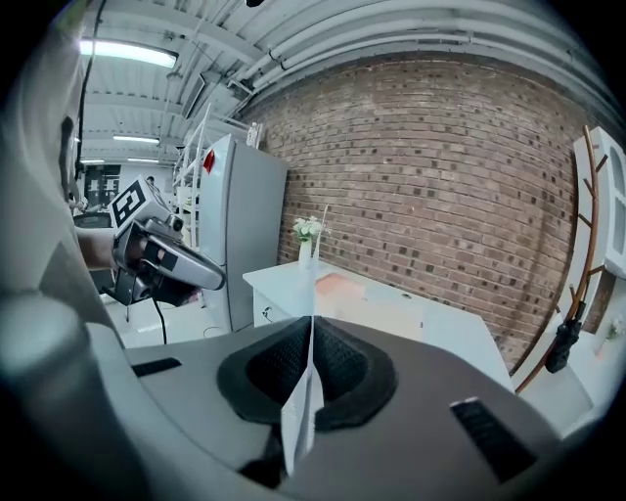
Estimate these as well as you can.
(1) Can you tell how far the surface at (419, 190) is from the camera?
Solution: 71.5 cm or so.
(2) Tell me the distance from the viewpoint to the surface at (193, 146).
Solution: Its depth is about 142.2 cm.
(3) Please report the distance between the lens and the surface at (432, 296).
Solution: Its depth is about 70.9 cm.
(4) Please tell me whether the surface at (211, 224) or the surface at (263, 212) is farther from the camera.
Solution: Farther: the surface at (263, 212)
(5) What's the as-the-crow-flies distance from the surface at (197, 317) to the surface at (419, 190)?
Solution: I'd say 205.0 cm.
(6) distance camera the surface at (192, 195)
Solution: It's about 105.7 cm away.
